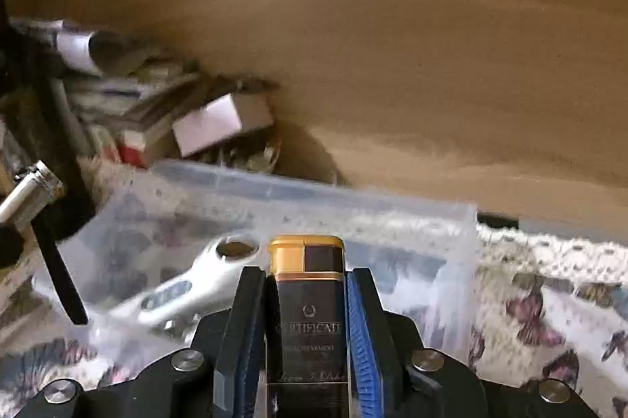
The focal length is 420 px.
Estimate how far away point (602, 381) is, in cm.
20.5
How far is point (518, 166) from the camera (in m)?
0.360
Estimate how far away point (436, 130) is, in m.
0.374
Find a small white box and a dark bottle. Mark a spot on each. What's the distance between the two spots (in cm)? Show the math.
Small white box: at (232, 115), depth ≈ 36.1 cm
Dark bottle: at (307, 316), depth ≈ 11.1 cm
Offset in the image plane ≈ 11.4 cm
Depth offset = 36.1 - 11.1 = 25.0 cm
Distance = √(offset in the image plane² + depth offset²) = √(11.4² + 25.0²) = 27.5 cm
